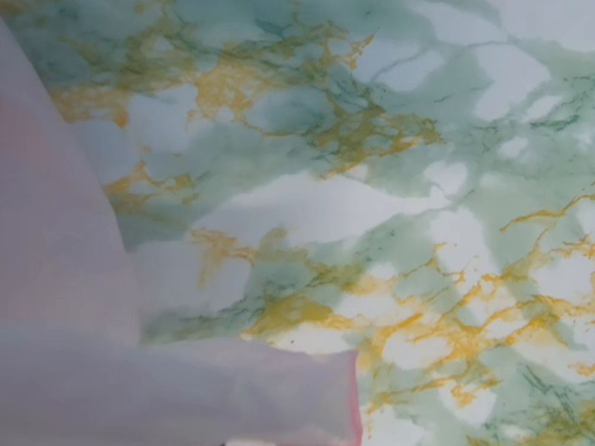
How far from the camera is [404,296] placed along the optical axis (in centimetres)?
18.3

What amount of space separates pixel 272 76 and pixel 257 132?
0.081 feet

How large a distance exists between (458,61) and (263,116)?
0.316 ft

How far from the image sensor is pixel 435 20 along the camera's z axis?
0.183 m

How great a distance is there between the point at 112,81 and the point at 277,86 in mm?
67

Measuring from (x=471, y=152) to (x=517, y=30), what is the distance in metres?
0.065

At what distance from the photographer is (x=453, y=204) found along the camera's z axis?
0.181m

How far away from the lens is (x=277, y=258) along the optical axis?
0.189m

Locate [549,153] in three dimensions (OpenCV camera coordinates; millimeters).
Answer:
(124, -32, 175)

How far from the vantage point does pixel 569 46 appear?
175mm

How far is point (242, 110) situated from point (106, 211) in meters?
0.067

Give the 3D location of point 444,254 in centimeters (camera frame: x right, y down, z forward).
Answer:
(6.9, 1.4, 18.1)

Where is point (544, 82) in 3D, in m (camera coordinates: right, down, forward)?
(0.123, -0.067, 0.176)

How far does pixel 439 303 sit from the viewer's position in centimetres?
18.1

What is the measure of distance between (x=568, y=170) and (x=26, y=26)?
0.249 metres

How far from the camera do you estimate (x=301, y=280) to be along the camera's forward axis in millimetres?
188

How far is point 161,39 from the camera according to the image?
197 millimetres

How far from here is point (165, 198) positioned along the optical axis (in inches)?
7.68
